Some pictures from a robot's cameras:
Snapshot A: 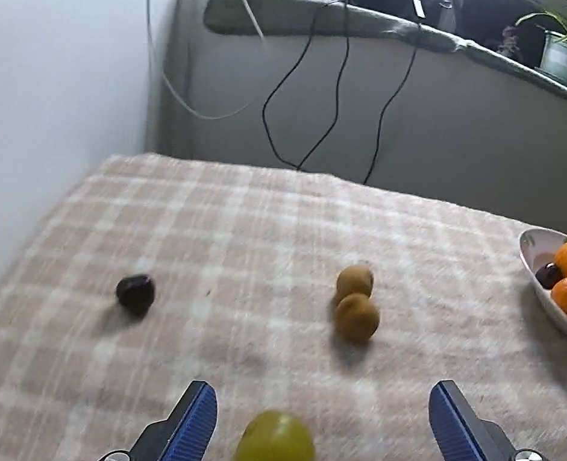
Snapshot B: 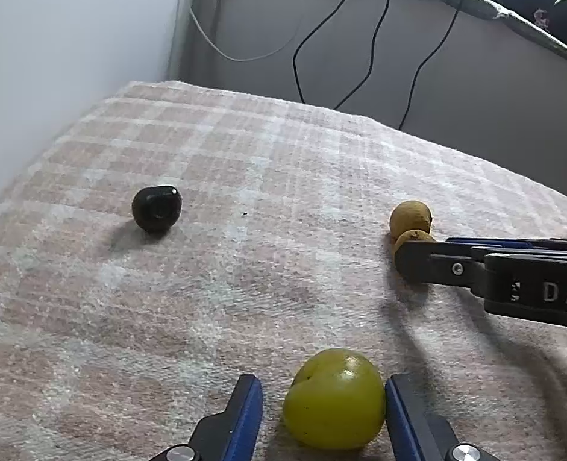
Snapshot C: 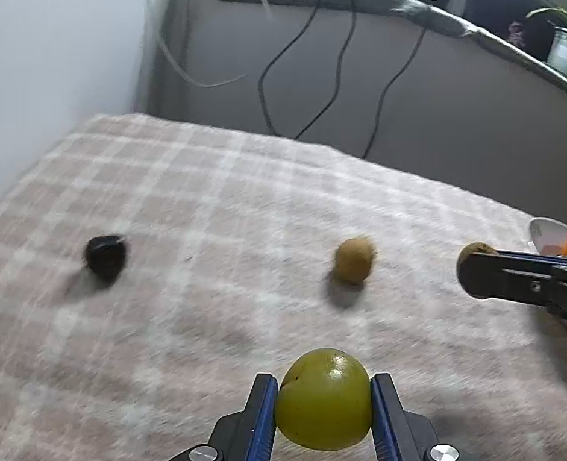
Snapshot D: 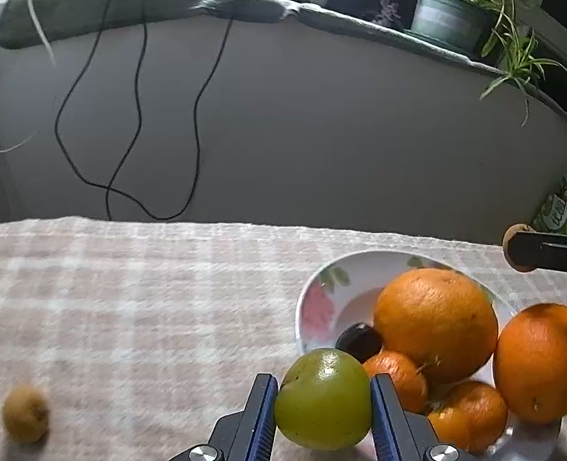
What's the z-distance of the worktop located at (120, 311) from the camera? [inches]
Roughly 8.3 inches from the viewpoint.
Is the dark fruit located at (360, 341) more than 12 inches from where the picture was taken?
Nope
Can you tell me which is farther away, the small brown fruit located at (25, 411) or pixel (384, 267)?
Pixel (384, 267) is farther.
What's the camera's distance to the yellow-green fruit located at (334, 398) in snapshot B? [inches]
Estimated at 3.9 inches.
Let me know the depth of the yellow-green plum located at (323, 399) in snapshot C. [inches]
I'd say 3.9 inches.
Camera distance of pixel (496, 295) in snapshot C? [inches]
Roughly 5.6 inches from the viewpoint.
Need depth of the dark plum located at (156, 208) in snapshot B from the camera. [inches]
Approximately 6.7 inches.
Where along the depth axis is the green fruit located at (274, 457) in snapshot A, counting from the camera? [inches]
I'd say 4.9 inches.
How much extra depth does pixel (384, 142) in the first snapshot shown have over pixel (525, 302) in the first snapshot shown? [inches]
I'd say 14.8 inches.
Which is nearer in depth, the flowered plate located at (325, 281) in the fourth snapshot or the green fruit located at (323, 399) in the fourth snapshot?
It looks like the green fruit is nearer.
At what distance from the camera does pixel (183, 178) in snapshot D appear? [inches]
That's 22.6 inches.
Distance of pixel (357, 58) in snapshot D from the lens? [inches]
Maybe 20.4 inches.
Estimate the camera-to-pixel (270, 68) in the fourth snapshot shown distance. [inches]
It's roughly 19.8 inches from the lens.
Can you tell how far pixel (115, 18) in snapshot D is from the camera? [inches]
I'd estimate 15.7 inches.
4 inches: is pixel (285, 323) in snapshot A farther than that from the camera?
Yep
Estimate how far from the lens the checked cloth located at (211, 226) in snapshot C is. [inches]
I'd estimate 9.1 inches.
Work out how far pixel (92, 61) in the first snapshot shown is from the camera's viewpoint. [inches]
13.2 inches from the camera.
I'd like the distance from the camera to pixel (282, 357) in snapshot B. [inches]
Looks like 5.3 inches.
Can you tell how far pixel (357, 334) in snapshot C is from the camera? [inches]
It's about 7.2 inches away.
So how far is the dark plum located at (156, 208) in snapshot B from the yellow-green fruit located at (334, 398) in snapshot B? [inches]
My estimate is 4.7 inches.
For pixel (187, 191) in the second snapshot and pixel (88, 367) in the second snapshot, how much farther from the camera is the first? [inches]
Estimated 3.6 inches.
